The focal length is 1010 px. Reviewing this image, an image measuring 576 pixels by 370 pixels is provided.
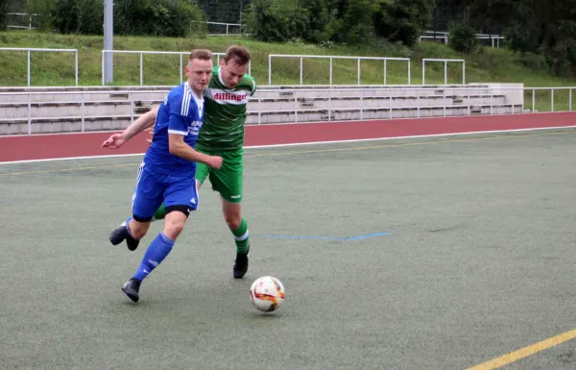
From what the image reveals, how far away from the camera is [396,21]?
53.0 metres

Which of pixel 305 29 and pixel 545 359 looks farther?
pixel 305 29

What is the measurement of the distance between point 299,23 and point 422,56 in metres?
8.98

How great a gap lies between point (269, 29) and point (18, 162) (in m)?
28.4

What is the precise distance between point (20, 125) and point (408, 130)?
1071 centimetres

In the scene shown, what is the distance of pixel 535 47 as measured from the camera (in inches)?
2387

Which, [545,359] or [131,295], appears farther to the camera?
[131,295]

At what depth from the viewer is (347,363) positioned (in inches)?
207

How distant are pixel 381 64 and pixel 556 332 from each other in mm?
34856

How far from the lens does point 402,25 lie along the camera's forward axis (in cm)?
5278

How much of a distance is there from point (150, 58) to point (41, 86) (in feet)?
19.0

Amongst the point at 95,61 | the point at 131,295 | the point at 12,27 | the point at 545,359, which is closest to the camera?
the point at 545,359

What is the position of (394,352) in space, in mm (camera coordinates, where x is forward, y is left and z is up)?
(5508, -578, -911)

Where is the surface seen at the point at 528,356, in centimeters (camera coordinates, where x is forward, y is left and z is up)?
(542, -129, -92)

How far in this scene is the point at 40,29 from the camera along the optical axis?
38.5 m

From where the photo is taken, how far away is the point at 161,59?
108 ft

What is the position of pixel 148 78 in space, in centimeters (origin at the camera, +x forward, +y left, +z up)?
(3188, 441, 336)

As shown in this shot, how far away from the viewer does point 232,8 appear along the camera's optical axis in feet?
169

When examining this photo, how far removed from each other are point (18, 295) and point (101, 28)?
108 feet

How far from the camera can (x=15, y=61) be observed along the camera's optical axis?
29578mm

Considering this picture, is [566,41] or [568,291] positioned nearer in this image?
[568,291]

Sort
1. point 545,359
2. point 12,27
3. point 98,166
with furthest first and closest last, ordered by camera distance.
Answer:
point 12,27 > point 98,166 > point 545,359

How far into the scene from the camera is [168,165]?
6949 mm
